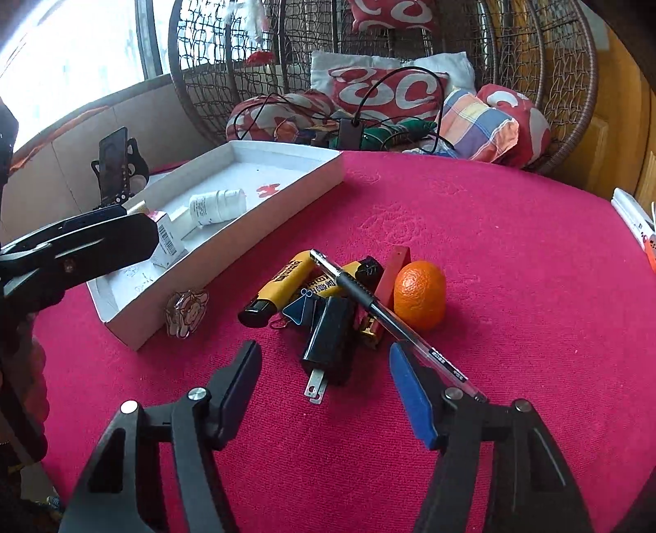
The surface at <280, 276> has a depth from the camera of 164 mm.
The surface at <497, 373> has a depth from the camera of 118 mm.
Between the surface at <181, 180> and the surface at <280, 276>, the distance is 321 mm.
Looking through the camera, the surface at <274, 260> is about 213 mm away.
The photo places the surface at <181, 180> at a depth of 348 mm.
The distance of the surface at <328, 413> from the surface at <522, 200> is about 320 mm.
